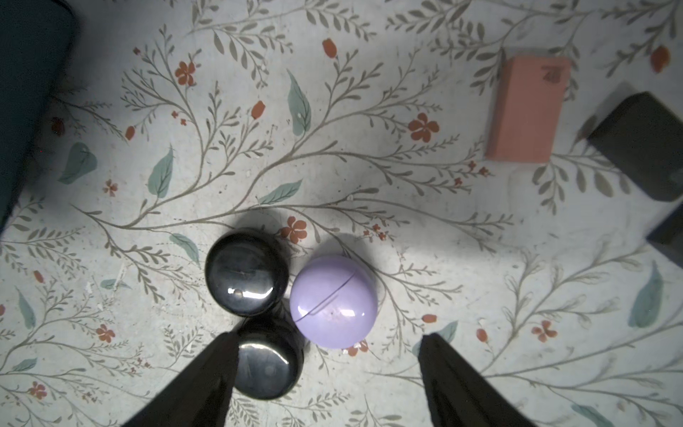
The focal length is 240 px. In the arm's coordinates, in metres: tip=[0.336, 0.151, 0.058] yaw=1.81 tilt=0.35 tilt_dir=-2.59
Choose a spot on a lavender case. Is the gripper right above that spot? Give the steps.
Lavender case: at (333, 301)
Spot straight below the gripper: (339, 305)
Gap right in the picture ≈ -0.003 m
Gap up in the picture ≈ 0.002 m
Picture right, in the arm's axes = (cos(yaw), sin(yaw)) = (cos(1.81), sin(1.81)) = (-0.237, 0.972)
Picture up, in the arm's axes = (-sin(yaw), cos(yaw)) = (-0.972, -0.237)
Move = gap right × picture right + gap up × picture up = -0.003 × (-0.237, 0.972) + 0.002 × (-0.972, -0.237) = (-0.001, -0.003) m
Goal = tip + move = (0.336, 0.151) + (-0.001, -0.003) = (0.335, 0.148) m
Length of the move = √((-0.001)² + (-0.003)²) = 0.003 m
Lined up (within 0.02 m)? 0.003 < 0.02, so yes
